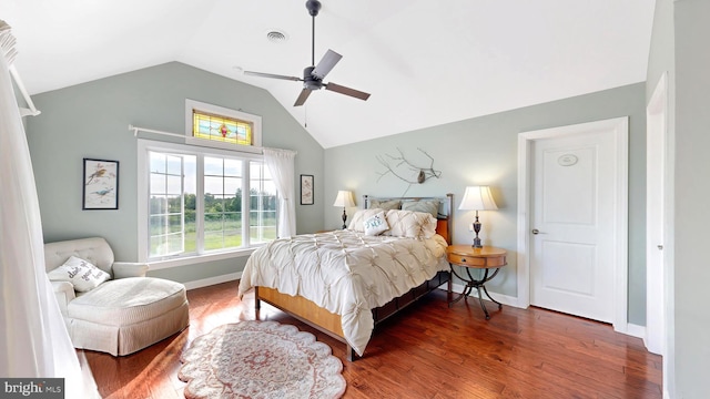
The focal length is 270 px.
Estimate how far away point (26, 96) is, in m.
1.95
